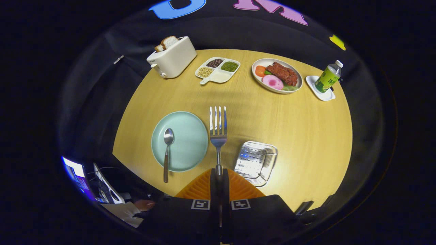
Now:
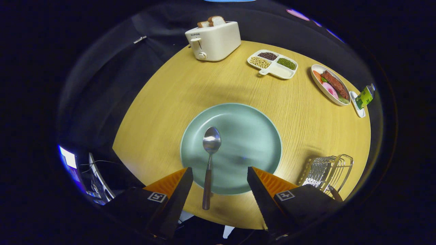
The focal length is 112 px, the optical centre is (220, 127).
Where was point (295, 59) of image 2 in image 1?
[242, 59]
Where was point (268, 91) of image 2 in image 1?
[207, 96]
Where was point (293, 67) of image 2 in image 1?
[235, 68]
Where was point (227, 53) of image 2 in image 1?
[182, 68]
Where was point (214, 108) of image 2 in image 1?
[168, 116]
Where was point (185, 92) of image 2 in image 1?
[155, 106]
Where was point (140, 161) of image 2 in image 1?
[133, 158]
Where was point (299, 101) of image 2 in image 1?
[233, 100]
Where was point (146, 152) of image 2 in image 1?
[136, 151]
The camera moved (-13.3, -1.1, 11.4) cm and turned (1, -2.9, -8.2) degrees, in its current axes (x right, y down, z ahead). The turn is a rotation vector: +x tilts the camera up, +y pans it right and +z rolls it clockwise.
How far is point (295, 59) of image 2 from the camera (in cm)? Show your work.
In image 1: (242, 59)
Lens distortion: too large to triangulate
Depth ≈ 30.1 cm
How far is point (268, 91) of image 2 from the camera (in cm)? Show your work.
In image 1: (207, 96)
Lens distortion: too large to triangulate
Depth ≈ 25.7 cm
